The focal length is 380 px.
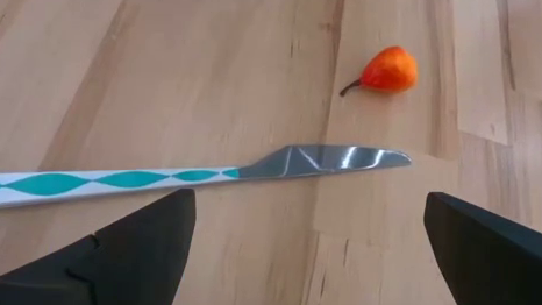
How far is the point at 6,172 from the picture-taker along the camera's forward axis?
7.04 inches

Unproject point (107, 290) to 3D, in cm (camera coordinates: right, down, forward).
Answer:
(-2.8, 2.3, 6.5)

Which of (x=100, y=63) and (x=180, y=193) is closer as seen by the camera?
(x=180, y=193)

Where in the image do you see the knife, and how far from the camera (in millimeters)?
(180, 174), 190 millimeters

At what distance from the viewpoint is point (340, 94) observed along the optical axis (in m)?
0.240

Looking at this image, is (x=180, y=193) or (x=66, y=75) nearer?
(x=180, y=193)

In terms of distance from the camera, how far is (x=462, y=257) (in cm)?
8.7

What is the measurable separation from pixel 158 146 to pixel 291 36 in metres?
0.113

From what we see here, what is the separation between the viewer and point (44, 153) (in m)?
0.186

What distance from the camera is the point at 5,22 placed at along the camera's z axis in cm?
20.4

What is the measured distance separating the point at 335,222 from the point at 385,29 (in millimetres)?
151

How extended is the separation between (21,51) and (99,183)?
0.089 metres

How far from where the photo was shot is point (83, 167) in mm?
188

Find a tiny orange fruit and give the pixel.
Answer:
[389, 70]

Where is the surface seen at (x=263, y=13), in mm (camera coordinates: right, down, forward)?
(-5, -93, 249)

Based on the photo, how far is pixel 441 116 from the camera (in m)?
0.255

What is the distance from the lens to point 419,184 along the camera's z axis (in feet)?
0.759

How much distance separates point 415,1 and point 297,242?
215 millimetres

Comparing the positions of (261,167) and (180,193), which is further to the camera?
(261,167)
